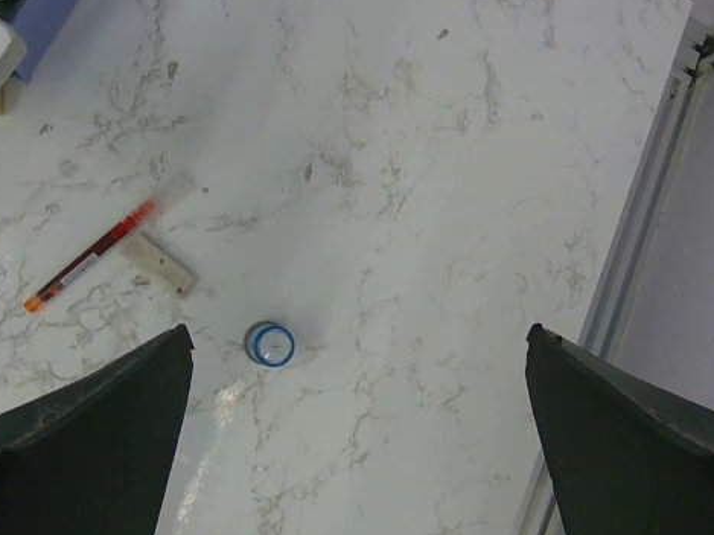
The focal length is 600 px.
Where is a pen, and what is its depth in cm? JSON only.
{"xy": [139, 215], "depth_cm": 43.2}
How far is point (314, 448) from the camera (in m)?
0.46
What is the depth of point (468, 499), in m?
0.49
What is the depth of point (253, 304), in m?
0.46
